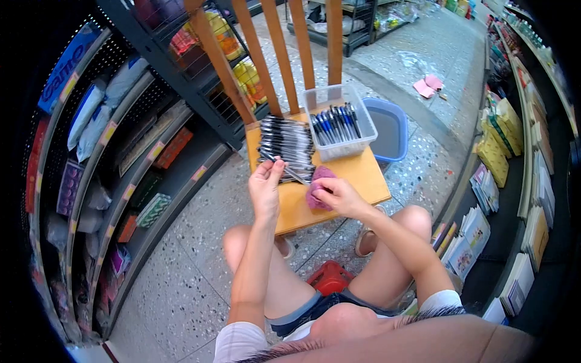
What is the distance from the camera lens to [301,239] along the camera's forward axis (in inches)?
33.49

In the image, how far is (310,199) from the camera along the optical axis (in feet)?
1.29

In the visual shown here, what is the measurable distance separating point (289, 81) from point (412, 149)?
80.8 cm

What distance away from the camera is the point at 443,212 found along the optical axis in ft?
2.55

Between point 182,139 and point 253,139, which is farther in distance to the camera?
point 182,139

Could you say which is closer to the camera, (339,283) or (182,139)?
(339,283)

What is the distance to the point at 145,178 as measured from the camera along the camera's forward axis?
79.0 cm

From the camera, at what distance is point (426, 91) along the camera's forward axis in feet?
3.11

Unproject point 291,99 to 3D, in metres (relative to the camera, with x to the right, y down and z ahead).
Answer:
(-0.022, -0.253, 0.512)

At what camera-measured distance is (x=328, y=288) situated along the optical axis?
1.838 feet

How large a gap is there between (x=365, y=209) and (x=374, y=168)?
20.6cm

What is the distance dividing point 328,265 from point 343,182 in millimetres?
529

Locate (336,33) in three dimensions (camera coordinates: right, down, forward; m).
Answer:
(0.095, -0.387, 0.352)

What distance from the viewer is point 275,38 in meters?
0.34

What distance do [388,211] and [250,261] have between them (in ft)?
2.35

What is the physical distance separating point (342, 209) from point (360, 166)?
0.731 ft

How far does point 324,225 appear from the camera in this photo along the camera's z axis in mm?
863

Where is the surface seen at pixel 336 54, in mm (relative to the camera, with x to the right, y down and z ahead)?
(103, -360, 416)

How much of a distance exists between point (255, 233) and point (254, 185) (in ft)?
0.30

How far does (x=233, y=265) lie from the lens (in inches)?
15.64
